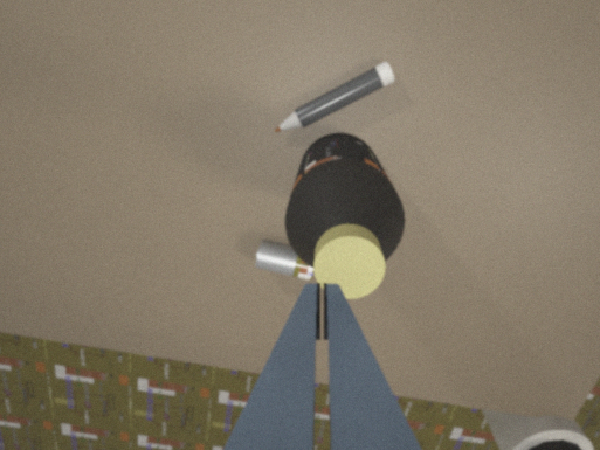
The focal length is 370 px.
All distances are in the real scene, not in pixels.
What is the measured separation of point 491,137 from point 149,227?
29.9cm

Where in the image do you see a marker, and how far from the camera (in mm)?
[339,97], 263 mm

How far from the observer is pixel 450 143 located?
284 millimetres

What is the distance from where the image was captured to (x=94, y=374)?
1.56 meters

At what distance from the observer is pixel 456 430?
5.070 feet

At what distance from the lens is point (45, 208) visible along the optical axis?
33.4 cm

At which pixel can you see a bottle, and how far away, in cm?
(344,208), 16.9 cm

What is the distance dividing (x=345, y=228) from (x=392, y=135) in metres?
0.16

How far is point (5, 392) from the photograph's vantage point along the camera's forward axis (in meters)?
1.63

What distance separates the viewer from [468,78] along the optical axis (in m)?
0.27

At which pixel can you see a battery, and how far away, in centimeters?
(282,260), 30.8 centimeters

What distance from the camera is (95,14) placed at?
0.27 metres

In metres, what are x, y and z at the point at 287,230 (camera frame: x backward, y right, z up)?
(-0.200, -0.006, -0.003)

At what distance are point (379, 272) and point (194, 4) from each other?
0.23 meters

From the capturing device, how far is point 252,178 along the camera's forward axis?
30.9 centimetres

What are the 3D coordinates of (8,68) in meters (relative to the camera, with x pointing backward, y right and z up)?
(-0.290, -0.221, 0.120)
